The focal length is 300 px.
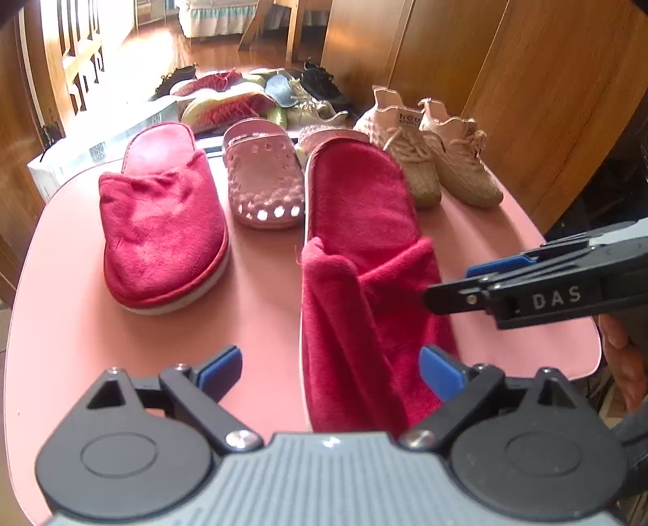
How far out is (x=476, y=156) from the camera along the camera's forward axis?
30.5 centimetres

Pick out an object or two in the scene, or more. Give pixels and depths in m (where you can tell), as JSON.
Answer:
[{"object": "pink clog", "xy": [263, 181], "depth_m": 0.233}, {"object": "white box", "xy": [101, 145], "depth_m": 0.292}, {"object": "pink table", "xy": [263, 315], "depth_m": 0.206}, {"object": "red plush slipper", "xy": [360, 259]}, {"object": "matching red slipper", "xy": [161, 226], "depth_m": 0.204}]

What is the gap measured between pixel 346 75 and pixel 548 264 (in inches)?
41.31

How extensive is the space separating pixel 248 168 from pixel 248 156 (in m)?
0.012

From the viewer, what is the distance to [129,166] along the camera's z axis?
0.254m

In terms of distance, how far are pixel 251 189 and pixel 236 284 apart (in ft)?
0.256

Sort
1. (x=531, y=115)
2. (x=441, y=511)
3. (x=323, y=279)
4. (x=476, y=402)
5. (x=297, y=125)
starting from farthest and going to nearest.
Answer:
1. (x=297, y=125)
2. (x=531, y=115)
3. (x=323, y=279)
4. (x=476, y=402)
5. (x=441, y=511)

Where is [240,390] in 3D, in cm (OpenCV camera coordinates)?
(-5.6, 7.0, 17.5)

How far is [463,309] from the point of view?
157mm

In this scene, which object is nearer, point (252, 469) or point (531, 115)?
point (252, 469)

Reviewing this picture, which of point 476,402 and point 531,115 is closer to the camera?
point 476,402

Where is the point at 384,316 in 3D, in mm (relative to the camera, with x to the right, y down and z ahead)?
(34, 23, 185)

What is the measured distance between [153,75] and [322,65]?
891 millimetres

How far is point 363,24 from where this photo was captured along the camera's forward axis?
2.248ft

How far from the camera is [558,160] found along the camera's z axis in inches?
11.93

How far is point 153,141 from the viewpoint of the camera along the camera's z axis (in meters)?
0.281

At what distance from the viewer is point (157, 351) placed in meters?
0.178

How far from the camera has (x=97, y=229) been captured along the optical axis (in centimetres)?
22.4
